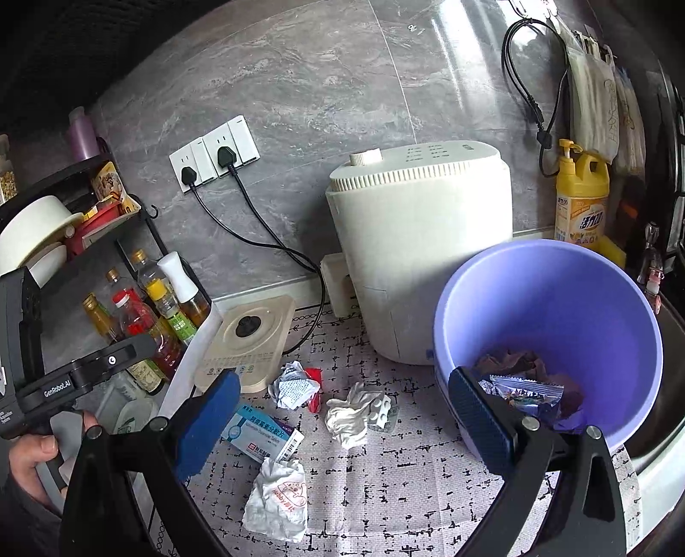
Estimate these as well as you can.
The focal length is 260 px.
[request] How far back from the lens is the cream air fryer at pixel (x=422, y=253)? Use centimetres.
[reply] 23.3cm
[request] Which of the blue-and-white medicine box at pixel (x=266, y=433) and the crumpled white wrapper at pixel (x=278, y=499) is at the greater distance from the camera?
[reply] the blue-and-white medicine box
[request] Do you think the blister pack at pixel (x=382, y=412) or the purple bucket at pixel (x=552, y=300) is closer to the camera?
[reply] the purple bucket
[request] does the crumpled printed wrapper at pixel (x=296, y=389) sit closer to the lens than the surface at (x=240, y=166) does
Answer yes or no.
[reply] yes
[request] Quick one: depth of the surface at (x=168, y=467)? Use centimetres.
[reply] 4.7cm
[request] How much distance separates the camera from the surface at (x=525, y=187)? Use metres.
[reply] 0.388m
